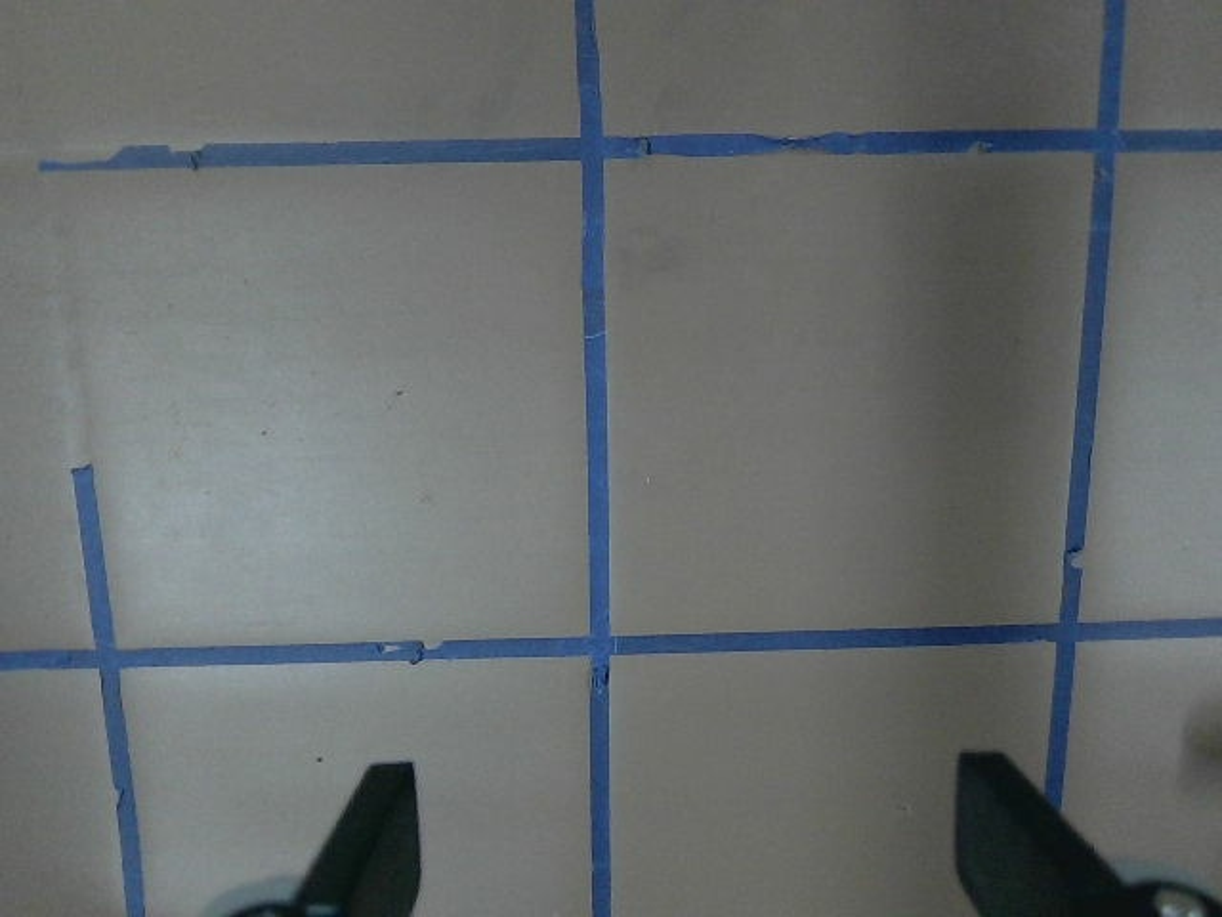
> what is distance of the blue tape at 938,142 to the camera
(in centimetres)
41
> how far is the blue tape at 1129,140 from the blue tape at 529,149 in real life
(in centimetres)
28
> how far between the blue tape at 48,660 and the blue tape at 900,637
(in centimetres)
43
